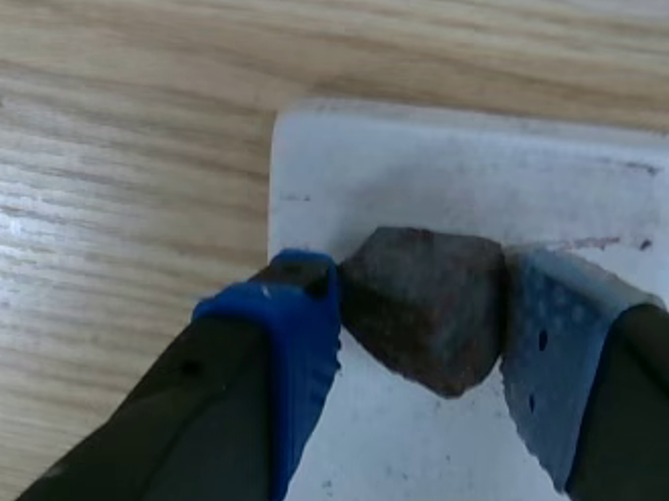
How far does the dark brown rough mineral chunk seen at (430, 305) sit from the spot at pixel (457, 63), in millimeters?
38 mm
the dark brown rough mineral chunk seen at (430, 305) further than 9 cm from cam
yep
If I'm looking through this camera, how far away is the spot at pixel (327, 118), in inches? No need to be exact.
5 in
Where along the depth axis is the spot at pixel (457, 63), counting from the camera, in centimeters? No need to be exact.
12 cm
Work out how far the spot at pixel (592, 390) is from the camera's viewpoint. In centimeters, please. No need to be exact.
11 cm
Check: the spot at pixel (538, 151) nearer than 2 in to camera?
nope
